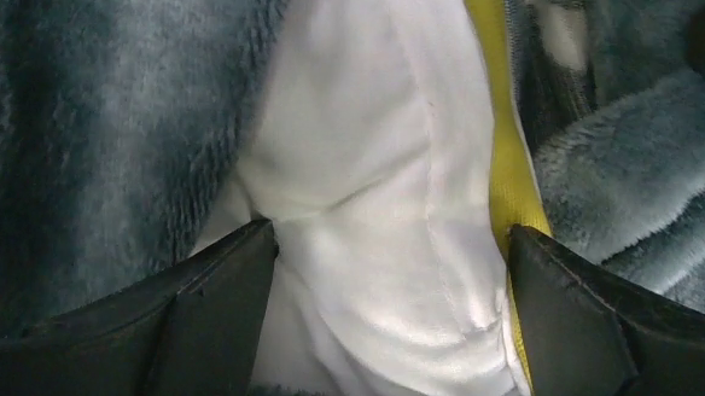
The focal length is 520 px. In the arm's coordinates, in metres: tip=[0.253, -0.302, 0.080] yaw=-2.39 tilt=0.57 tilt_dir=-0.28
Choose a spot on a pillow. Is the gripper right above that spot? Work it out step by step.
Pillow: pixel (370, 181)
Going straight down, the gripper lands at: (389, 235)
Offset right in the image ~ -0.001 m
Offset up in the image ~ 0.020 m
Image right, in the arm's axes = (cos(yaw), sin(yaw)) = (cos(-2.39), sin(-2.39)) = (-0.731, -0.683)
Image up, in the arm's axes = (-sin(yaw), cos(yaw)) = (0.683, -0.731)
Move = offset right * image right + offset up * image up = -0.001 * (-0.731, -0.683) + 0.020 * (0.683, -0.731) = (0.014, -0.014) m
Goal = tip + move = (0.253, -0.302) + (0.014, -0.014) = (0.267, -0.316) m
Distance to move = sqrt(0.014**2 + (-0.014)**2) = 0.01980 m
Lined up (within 0.02 m)? 0.01980 < 0.02, so yes
